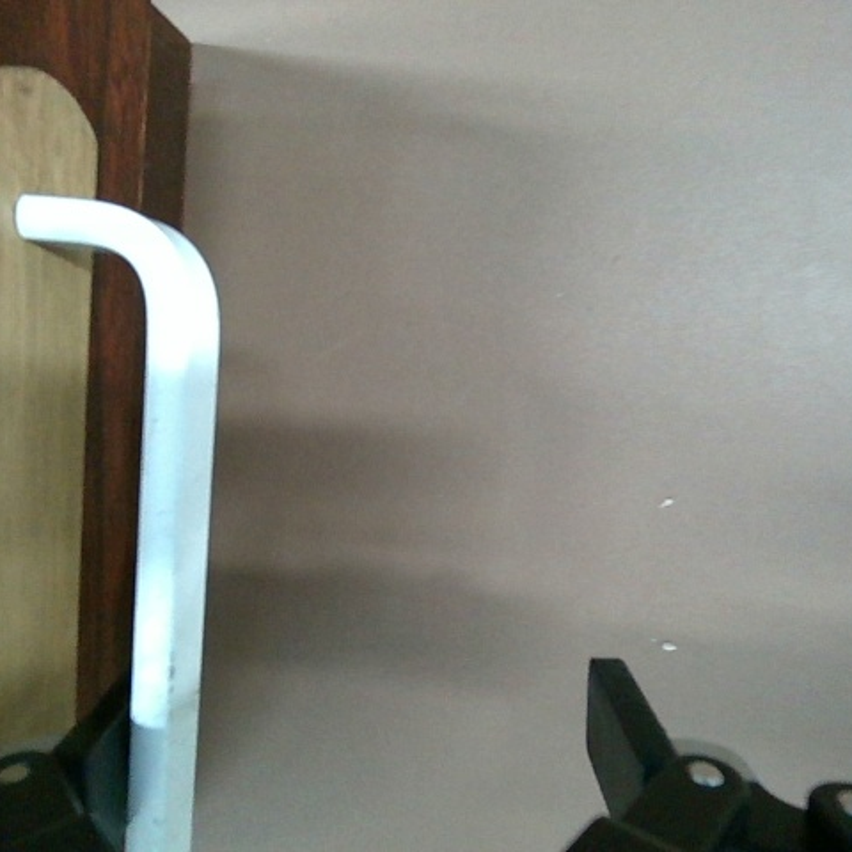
The gripper needs to line up with the white bar handle at (174, 535); what side-to-side move does that take in centimetres?
I'd say 3.4cm left.

What is the up/down distance the TCP must travel in the tool frame to align with the white bar handle at (174, 535) in centimetres?
Roughly 4.8cm up.

